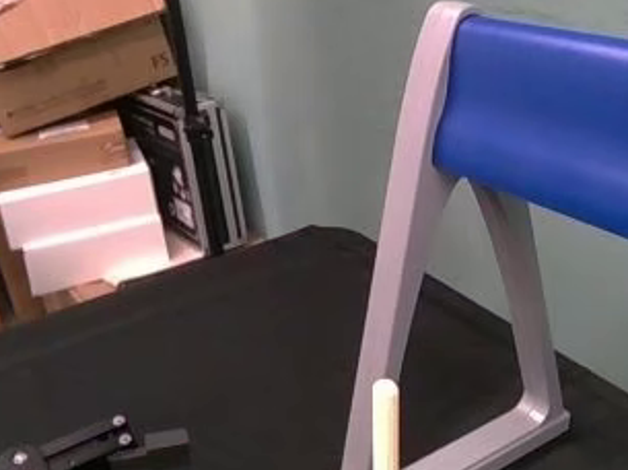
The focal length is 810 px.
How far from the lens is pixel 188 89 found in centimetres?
113.7

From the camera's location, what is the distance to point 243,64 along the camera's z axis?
1587mm

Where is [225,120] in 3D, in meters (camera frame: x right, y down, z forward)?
(-0.180, -0.235, 1.662)

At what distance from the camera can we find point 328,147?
1.385m

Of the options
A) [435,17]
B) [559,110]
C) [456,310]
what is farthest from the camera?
[456,310]

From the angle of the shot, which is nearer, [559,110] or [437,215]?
[559,110]

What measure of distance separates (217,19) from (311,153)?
0.393 m

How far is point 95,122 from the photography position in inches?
68.76

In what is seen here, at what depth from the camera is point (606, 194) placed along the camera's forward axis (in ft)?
0.971

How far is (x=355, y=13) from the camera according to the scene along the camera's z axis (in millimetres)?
1183

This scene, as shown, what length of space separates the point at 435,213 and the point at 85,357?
365mm

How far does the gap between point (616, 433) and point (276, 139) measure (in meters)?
1.132

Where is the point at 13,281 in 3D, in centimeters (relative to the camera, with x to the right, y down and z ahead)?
(-78.0, 11.9, 212.9)

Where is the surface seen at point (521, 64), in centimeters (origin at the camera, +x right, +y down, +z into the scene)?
(8.5, -7.0, 32.7)

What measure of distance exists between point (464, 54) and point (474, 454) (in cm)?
24.0

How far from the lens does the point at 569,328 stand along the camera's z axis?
99.9 cm

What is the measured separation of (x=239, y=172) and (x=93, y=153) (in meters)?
0.309

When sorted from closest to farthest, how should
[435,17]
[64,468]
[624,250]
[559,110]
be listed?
[559,110] → [64,468] → [435,17] → [624,250]

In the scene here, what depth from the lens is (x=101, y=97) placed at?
1763mm

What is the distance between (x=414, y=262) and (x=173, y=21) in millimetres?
845

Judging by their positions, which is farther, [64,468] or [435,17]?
[435,17]

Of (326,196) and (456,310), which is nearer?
(456,310)

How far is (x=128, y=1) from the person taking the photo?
65.48 inches
